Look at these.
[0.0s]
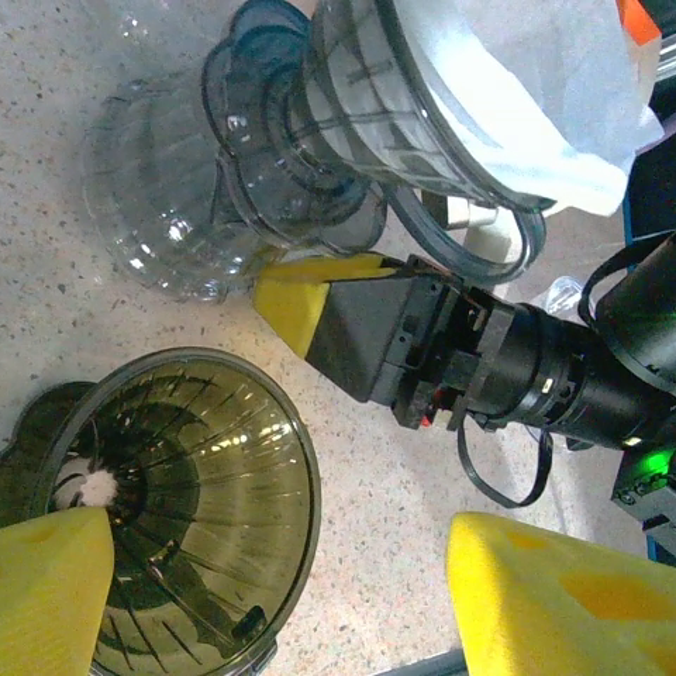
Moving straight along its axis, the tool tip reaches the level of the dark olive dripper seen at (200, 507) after 99 mm.
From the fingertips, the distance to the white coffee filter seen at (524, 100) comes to 106 mm.
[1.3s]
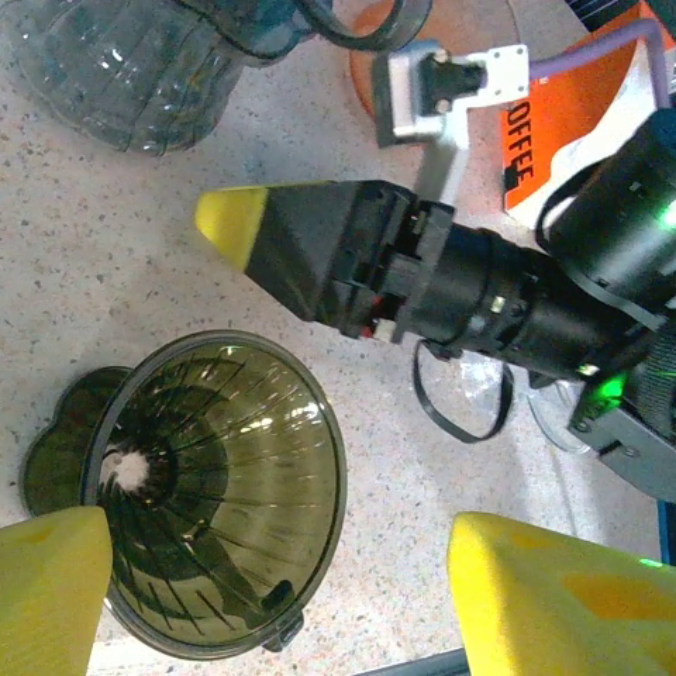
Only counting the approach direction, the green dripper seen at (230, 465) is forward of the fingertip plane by 116 mm.
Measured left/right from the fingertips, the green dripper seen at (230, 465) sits 20 mm to the left.
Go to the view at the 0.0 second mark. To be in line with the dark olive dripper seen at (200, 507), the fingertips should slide 31 mm to the left.
